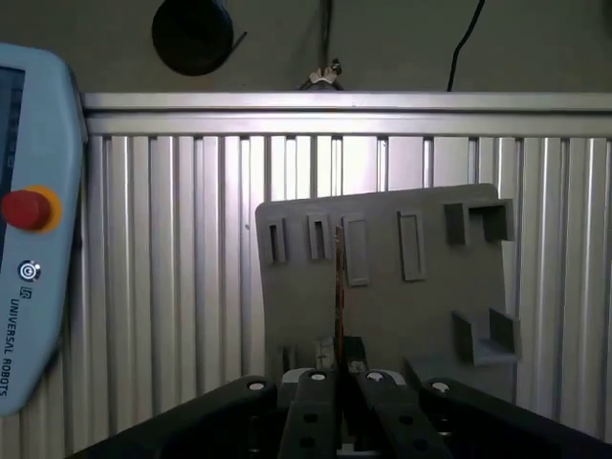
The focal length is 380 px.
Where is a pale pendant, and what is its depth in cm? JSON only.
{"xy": [33, 288], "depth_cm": 29.6}
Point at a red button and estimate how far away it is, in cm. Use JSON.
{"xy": [24, 209], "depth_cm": 27.4}
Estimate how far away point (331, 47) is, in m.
1.098
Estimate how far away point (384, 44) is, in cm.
109.8
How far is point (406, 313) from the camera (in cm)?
32.2
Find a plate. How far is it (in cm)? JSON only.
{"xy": [411, 306], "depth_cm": 32.1}
